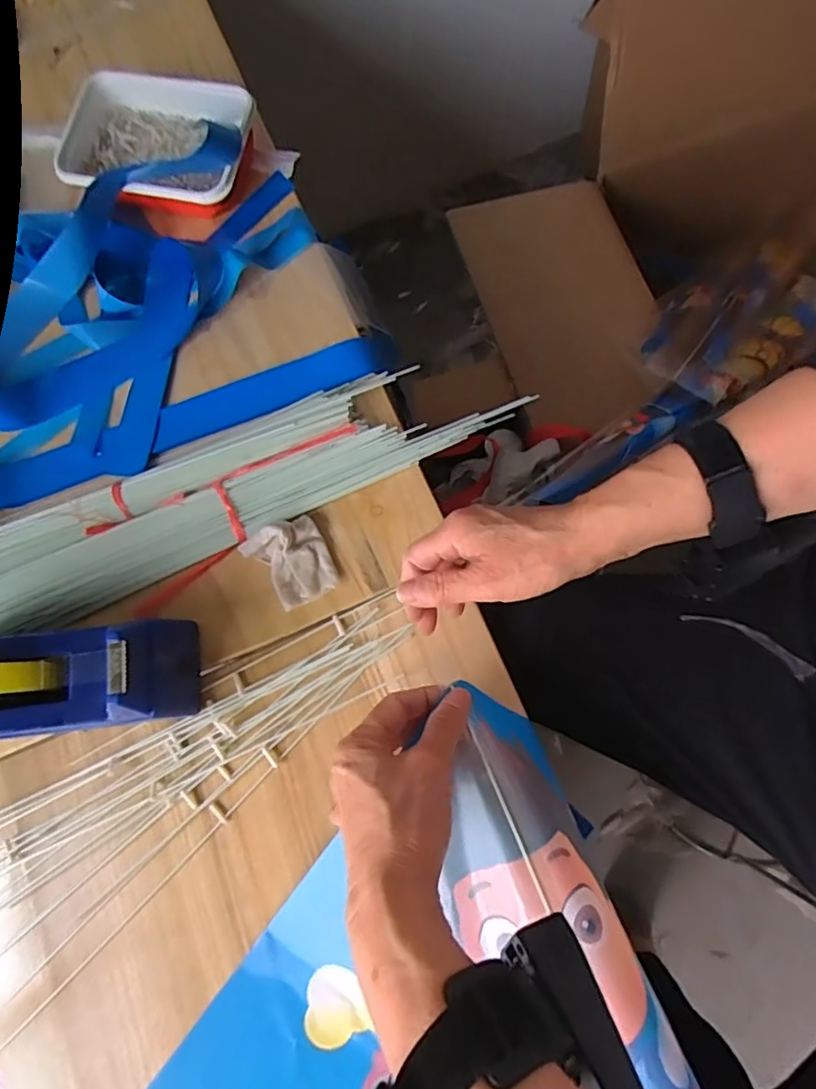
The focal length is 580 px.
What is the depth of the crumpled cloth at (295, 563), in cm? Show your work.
Edge pixels: (269, 525), (318, 598)
True size ≈ 6.9 cm
Apparent size = √((318 − 269)² + (598 − 525)²) = 88 px
Distance = focal length × true size ÷ apparent size = 580 × 6.9 ÷ 88 = 45.5 cm
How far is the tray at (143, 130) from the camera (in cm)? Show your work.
Edge pixels: (64, 128), (245, 148)
True size ≈ 16.3 cm
Apparent size = √((245 − 64)² + (148 − 128)²) = 182 px
Distance = focal length × true size ÷ apparent size = 580 × 16.3 ÷ 182 = 51.9 cm
